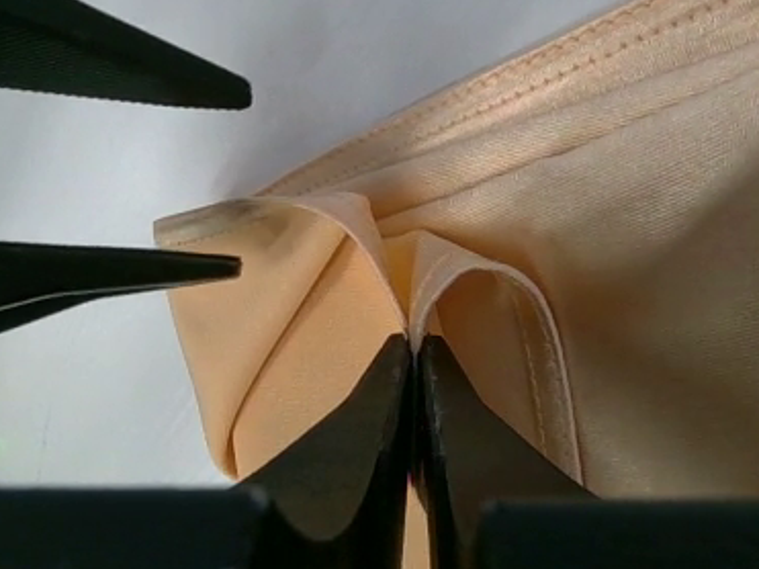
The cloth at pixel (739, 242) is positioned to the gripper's right.
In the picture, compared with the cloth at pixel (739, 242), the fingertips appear lower.
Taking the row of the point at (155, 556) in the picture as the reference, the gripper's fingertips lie above it.
